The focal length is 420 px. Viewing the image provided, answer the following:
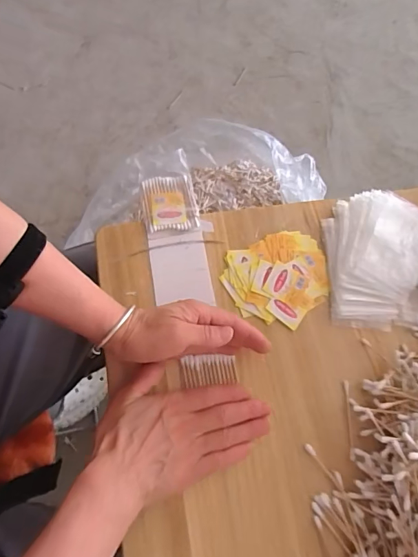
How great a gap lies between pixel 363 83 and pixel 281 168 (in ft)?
2.31

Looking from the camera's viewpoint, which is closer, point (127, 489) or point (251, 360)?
point (127, 489)

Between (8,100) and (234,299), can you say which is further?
(8,100)

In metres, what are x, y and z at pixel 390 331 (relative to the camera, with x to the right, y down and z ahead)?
(0.186, 0.049, 0.457)

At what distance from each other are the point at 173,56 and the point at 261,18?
310 millimetres

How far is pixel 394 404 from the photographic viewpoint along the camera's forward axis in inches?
16.52

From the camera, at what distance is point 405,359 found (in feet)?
1.47

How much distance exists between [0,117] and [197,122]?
592mm

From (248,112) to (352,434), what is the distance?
2.952 ft

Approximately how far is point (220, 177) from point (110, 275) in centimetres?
52.6

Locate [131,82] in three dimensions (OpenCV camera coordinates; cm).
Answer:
(-20.9, -53.3, 106.2)

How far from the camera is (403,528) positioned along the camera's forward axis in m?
0.38

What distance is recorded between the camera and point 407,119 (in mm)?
1224

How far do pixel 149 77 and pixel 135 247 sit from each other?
82.3 centimetres

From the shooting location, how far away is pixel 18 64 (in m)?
1.13

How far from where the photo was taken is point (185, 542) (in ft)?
1.28

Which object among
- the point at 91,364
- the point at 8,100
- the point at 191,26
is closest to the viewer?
the point at 91,364

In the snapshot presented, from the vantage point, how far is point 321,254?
47.7 centimetres

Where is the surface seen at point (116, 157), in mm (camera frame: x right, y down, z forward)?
(-229, -301, 991)

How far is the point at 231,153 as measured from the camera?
880 mm

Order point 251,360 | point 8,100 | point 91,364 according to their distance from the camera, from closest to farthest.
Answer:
point 251,360 < point 91,364 < point 8,100

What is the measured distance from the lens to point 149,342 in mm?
361

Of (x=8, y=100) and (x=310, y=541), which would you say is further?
(x=8, y=100)
